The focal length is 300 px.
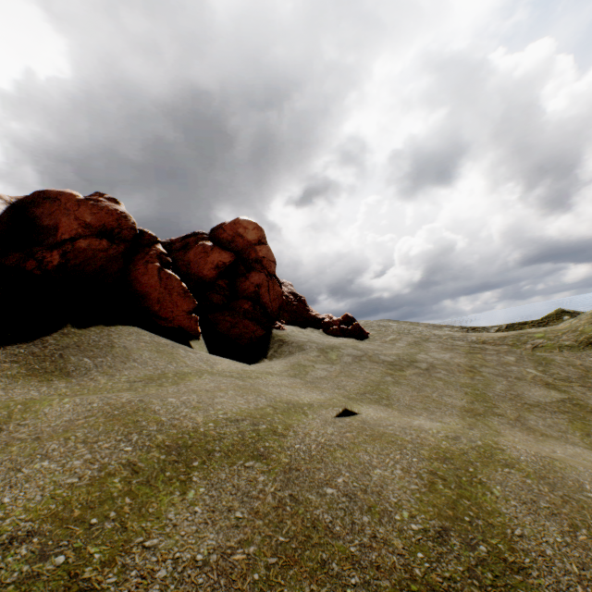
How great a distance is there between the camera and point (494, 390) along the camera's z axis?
12586 millimetres

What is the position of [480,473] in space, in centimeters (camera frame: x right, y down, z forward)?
(307, 295, 493)

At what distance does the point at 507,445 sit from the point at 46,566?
24.8 ft

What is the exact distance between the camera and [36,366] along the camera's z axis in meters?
6.50

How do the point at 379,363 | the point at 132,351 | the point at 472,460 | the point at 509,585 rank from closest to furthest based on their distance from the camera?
1. the point at 509,585
2. the point at 472,460
3. the point at 132,351
4. the point at 379,363

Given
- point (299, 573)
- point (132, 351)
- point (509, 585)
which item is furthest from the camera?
point (132, 351)

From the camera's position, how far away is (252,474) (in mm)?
4062

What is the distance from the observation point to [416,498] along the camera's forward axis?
4.13m

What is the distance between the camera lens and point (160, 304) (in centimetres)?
1141

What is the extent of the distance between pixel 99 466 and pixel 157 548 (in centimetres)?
140

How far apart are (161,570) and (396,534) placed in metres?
2.55

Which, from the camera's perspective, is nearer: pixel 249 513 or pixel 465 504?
pixel 249 513

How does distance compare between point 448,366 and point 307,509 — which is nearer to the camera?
point 307,509

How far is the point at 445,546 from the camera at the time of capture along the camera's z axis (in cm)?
346

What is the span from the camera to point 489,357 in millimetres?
16906

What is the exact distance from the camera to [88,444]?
405 centimetres

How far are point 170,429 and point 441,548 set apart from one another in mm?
3943

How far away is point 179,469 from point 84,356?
5005 mm

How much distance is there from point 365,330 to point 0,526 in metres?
19.5

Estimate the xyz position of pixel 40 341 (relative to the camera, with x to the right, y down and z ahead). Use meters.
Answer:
(-6.21, 1.11, 7.19)

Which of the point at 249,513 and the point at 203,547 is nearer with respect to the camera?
the point at 203,547

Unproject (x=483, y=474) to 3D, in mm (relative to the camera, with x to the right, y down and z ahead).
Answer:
(3110, 2956, 4914)

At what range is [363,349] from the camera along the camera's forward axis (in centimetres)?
1620
